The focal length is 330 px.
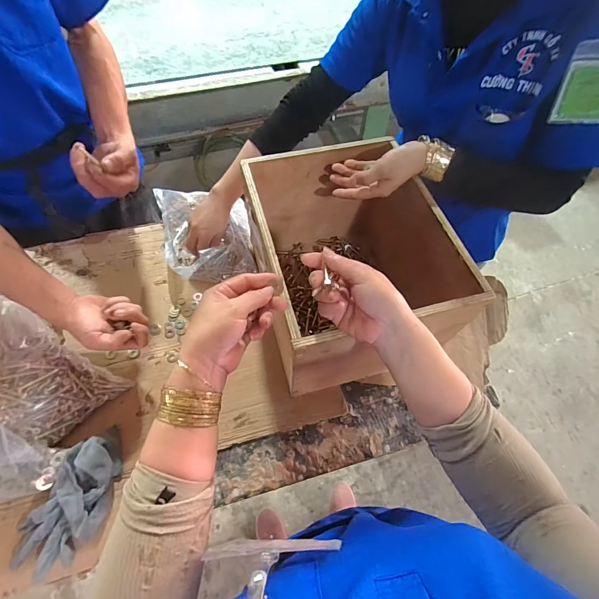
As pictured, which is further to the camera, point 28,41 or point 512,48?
point 28,41

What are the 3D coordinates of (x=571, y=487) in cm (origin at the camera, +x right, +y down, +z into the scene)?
(113.8, 78.8, 138.0)

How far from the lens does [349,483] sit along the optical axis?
1.231 metres

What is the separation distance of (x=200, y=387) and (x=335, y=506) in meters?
1.154

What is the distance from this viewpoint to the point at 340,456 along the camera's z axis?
0.535m

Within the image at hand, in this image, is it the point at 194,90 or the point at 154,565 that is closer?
the point at 154,565

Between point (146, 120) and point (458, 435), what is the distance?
1.566m

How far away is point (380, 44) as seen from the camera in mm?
559

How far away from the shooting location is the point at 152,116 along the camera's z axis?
53.11 inches

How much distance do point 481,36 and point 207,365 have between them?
540 mm

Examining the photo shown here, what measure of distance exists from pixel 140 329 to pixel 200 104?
3.852 ft

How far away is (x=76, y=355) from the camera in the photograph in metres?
0.547

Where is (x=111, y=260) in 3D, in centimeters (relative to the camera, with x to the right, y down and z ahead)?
(-40.6, -8.4, 71.2)

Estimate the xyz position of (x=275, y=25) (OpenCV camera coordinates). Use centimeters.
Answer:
(-11.5, -131.4, 157.9)

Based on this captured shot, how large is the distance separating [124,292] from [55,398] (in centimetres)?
24.0

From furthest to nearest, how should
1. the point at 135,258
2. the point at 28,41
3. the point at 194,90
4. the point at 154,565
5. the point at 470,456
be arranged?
1. the point at 194,90
2. the point at 135,258
3. the point at 28,41
4. the point at 470,456
5. the point at 154,565

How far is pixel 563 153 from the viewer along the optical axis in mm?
471

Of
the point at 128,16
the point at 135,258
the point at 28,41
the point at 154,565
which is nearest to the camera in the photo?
the point at 154,565

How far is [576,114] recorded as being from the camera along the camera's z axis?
420 mm

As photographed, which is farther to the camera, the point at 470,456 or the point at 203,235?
the point at 203,235

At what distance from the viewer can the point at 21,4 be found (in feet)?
1.508

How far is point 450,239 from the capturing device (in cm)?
45.1

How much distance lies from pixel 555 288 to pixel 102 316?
1972 mm
